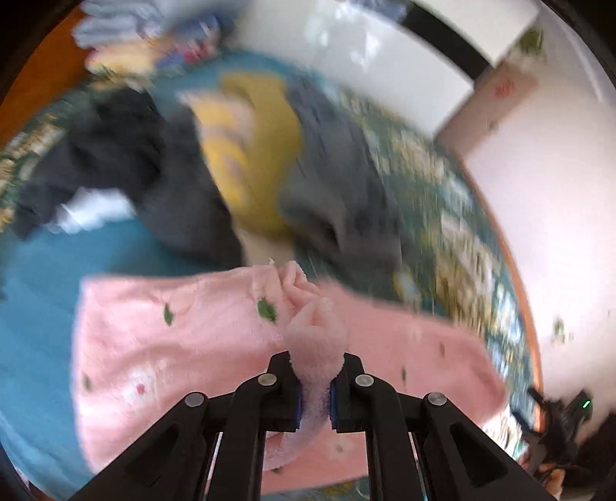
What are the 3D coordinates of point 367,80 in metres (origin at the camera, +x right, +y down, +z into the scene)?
(0.362, -1.216, 1.133)

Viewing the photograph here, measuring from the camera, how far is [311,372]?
79 mm

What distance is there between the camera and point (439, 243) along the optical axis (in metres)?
0.461

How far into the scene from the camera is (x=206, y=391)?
0.600 ft

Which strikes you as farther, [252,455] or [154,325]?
[154,325]

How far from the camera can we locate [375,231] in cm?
31.2

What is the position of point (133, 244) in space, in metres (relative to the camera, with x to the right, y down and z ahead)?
(-0.238, -0.034, 0.250)

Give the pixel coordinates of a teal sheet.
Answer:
[34, 278]

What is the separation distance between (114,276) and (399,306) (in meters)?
0.393

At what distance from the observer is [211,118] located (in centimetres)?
22.3

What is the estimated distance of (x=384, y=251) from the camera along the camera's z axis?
31.5cm

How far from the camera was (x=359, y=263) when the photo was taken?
0.321 metres

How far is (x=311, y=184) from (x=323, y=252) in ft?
0.319

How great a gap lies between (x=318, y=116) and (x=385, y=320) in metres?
0.274

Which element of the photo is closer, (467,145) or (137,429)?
(137,429)

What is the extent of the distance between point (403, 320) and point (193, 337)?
0.245 meters

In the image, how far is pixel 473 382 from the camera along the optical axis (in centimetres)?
28.0

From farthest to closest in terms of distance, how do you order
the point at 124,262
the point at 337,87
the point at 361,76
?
the point at 361,76
the point at 337,87
the point at 124,262
